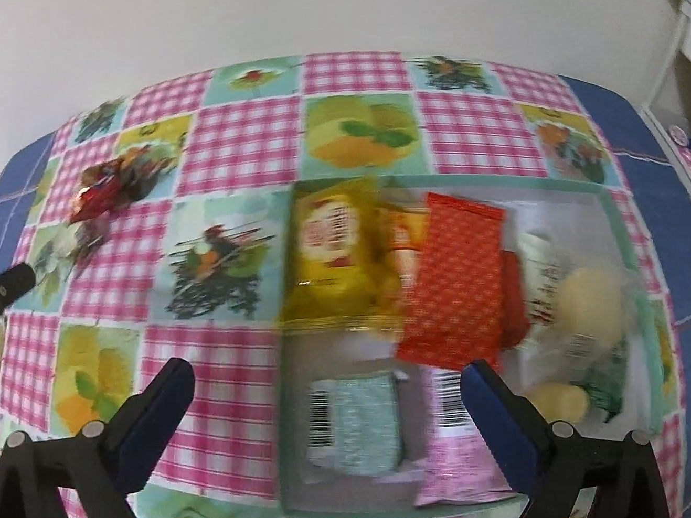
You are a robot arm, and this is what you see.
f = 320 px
A person stands in front of the camera, facing it. Which of their hands, right or left, is nearer to the pink packet at (463, 473)?
(1) left (2) right

1

To push the yellow packet at (337, 273) away from the pink packet at (463, 473), should I put my hand on the right or left side of the yellow packet at (337, 273), as seen from the camera?
(1) right (2) left

1

